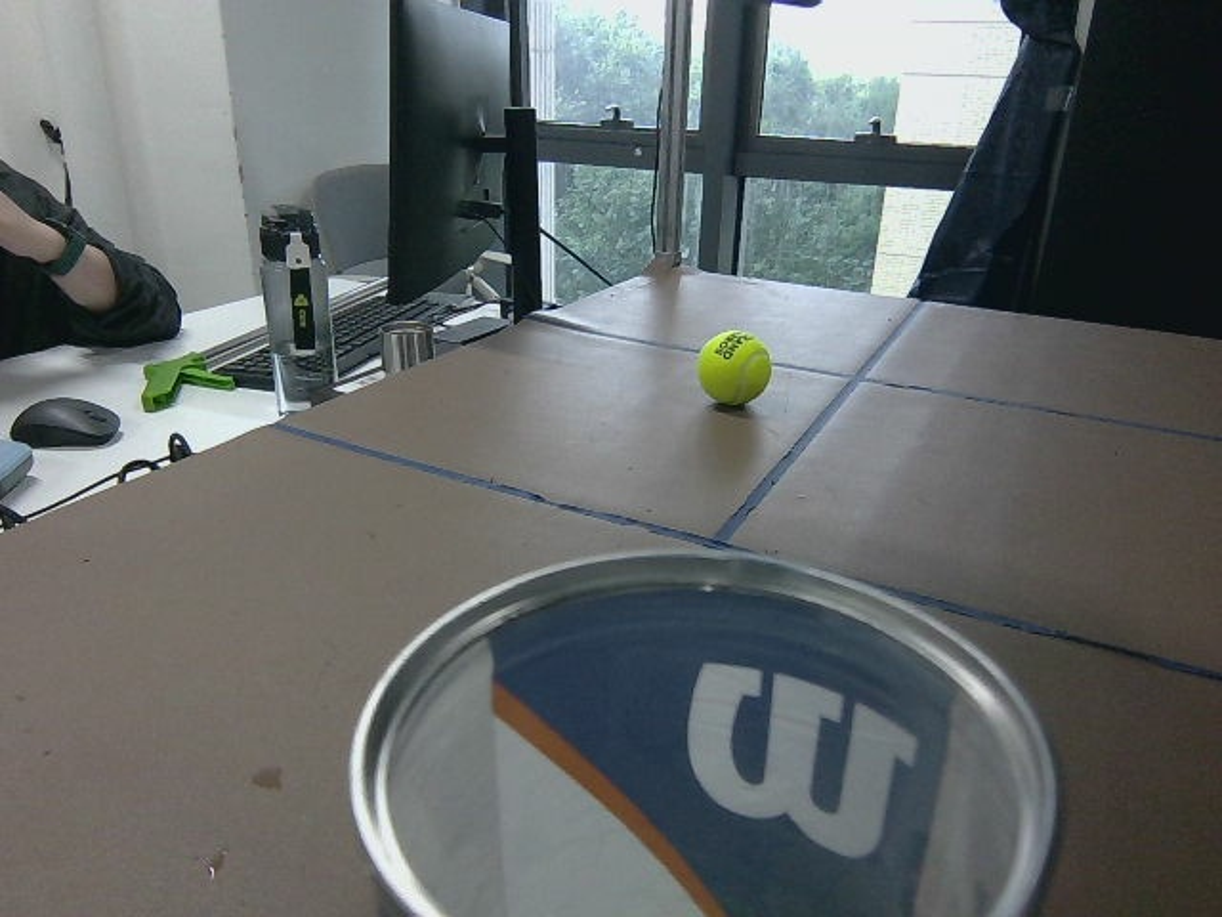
For my lab report, what is the width of the tennis ball @ (736,363), in cm? Round it.

6

